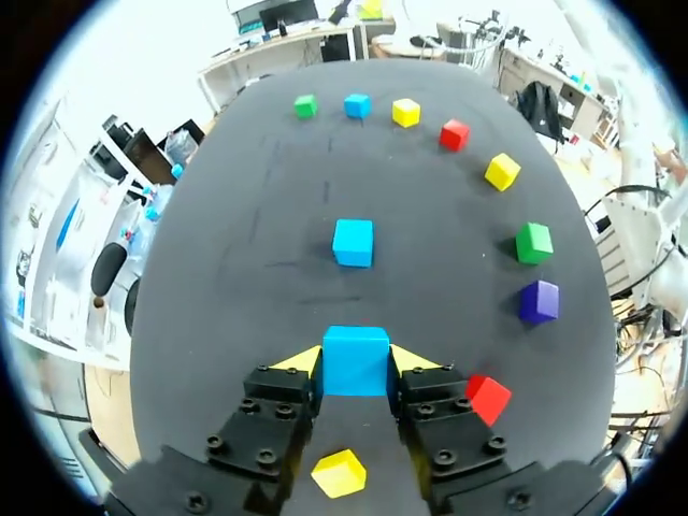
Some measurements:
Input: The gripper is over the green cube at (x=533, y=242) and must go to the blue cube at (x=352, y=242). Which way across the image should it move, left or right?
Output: left
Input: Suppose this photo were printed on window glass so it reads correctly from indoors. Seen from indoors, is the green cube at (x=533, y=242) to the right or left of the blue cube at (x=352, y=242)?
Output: right
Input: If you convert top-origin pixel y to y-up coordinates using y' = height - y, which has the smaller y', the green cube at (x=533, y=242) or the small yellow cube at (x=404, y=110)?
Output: the green cube
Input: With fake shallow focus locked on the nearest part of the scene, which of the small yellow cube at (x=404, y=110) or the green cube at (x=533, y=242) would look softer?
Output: the small yellow cube
